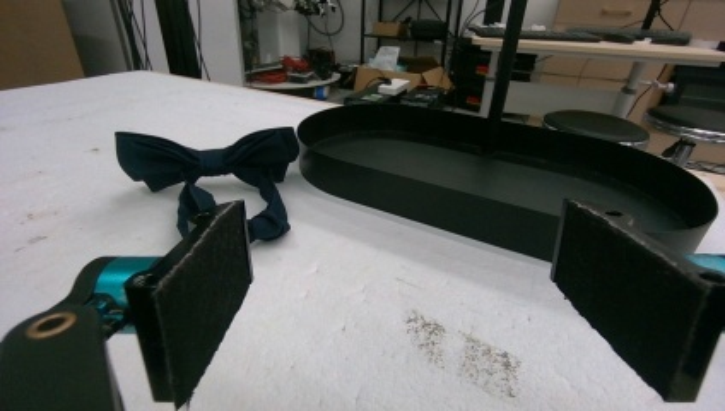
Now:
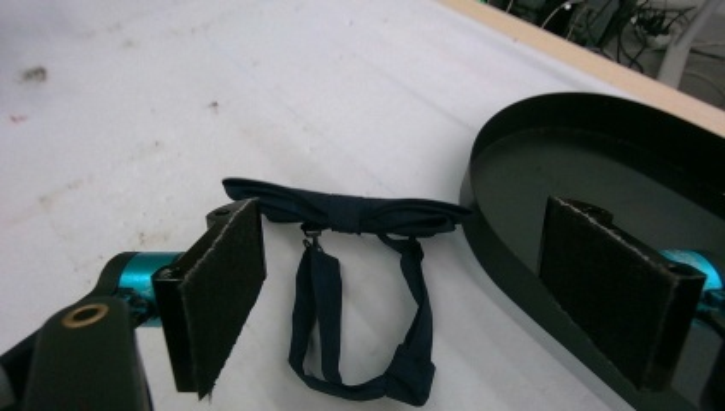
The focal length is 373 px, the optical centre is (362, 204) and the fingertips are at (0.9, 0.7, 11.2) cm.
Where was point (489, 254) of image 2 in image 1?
[324, 177]
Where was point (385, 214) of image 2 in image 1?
[240, 148]
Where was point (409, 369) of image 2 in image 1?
[268, 213]
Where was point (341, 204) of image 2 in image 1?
[208, 154]
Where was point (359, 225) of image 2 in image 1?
[224, 164]
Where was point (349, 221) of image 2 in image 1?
[216, 163]
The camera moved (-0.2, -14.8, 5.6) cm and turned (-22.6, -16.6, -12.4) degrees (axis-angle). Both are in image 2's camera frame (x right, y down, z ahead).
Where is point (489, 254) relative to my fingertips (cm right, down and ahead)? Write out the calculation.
Same point in image 1: (324, 177)
Lens distortion: small
Corrected for the turn = (324, 177) rotated by (22.6, 16.6, 12.4) degrees = (461, 18)
Disparity in y = 18 - 254 = -236 px
Pixels from centre = 18 - 204 = -186 px
Depth = (focal length * move down - pixels from centre * move ahead) / disparity = (373 * (-14.8) - (-186) * 5.6) / (-236) = (-5520.4 - (-1041.6)) / (-236) = -4478.8 / (-236) = 19.0 cm
Right of the camera = (x - centre x) * depth / focal length = (489 - 362) * 19.0 / 373 = 6.5 cm
Down from the camera = (y - centre y) * depth / focal length = (254 - 204) * 19.0 / 373 = 2.5 cm
Offset = (right, down, depth) - fingertips = (6.5, 2.5, 19.0) - (0.9, 0.7, 11.2) = (5.6, 1.8, 7.8) cm
Between the fingers? no
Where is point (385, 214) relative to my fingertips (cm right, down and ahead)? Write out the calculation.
Same point in image 1: (240, 148)
Lens distortion: small
Corrected for the turn = (240, 148) rotated by (22.6, 16.6, 12.4) degrees = (376, -31)
Disparity in y = -31 - 214 = -245 px
Pixels from centre = -31 - 204 = -235 px
Depth = (focal length * move down - pixels from centre * move ahead) / disparity = (373 * (-14.8) - (-235) * 5.6) / (-245) = (-5520.4 - (-1316)) / (-245) = -4204.4 / (-245) = 17.2 cm
Right of the camera = (x - centre x) * depth / focal length = (385 - 362) * 17.2 / 373 = 1.1 cm
Down from the camera = (y - centre y) * depth / focal length = (214 - 204) * 17.2 / 373 = 0.5 cm
Offset = (right, down, depth) - fingertips = (1.1, 0.5, 17.2) - (0.9, 0.7, 11.2) = (0.2, -0.2, 6.0) cm
Between the fingers? no
